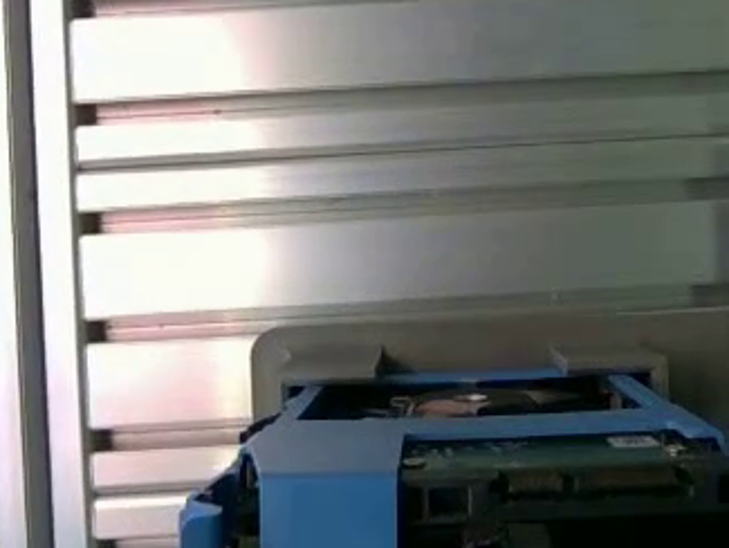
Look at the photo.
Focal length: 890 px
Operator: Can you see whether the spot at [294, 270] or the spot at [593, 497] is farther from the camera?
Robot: The spot at [294, 270].
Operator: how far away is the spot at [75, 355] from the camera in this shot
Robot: ~33.6 centimeters.
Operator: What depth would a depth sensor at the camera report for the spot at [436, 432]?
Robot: ~20.5 centimeters.
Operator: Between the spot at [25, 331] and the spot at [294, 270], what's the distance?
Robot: ~10.1 centimeters.
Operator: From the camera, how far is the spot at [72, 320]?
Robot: ~33.6 centimeters.
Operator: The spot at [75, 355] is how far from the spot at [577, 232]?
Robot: ~18.8 centimeters.
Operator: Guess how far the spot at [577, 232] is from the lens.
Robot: ~32.0 centimeters.
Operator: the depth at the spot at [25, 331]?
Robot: ~34.0 centimeters.
